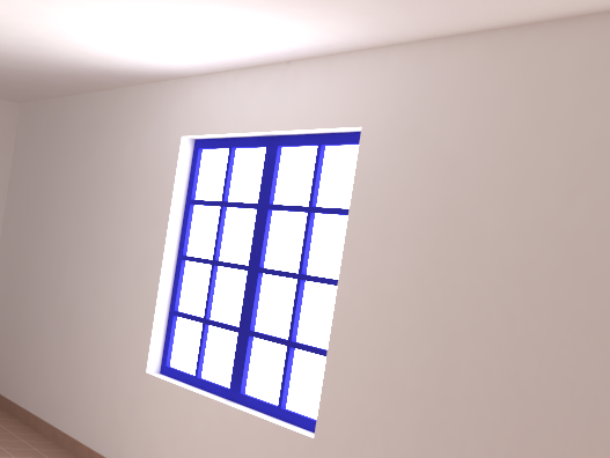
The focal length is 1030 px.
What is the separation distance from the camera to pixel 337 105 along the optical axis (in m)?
4.89

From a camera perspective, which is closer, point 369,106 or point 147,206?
point 369,106

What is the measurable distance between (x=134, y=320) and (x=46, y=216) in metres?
1.84

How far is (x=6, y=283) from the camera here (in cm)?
826

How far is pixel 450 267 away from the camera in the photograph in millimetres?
4126

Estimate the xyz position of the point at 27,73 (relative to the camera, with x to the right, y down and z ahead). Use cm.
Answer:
(-188, -106, 685)

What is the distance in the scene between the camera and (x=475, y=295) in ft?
13.1

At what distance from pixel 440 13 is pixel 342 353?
153 centimetres

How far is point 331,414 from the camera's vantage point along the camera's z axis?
4.59 m

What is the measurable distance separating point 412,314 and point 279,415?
1.14 metres

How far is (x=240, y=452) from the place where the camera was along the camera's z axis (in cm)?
513

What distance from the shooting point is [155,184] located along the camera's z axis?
248 inches

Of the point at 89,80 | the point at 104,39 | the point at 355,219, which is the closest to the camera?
the point at 355,219

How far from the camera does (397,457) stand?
4.21 meters

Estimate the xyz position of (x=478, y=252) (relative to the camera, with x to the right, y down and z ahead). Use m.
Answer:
(0.66, 0.09, 4.02)

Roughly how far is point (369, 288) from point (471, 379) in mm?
728

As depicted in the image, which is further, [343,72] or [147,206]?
[147,206]

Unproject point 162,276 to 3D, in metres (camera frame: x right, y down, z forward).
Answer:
(-0.85, 0.29, 6.09)

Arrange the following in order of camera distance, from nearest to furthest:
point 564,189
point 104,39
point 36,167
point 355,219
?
point 564,189
point 355,219
point 104,39
point 36,167

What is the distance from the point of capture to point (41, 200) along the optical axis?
7.87 meters

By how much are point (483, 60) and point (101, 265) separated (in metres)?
3.46

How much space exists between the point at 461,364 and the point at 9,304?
5093 millimetres

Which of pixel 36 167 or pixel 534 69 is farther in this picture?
pixel 36 167
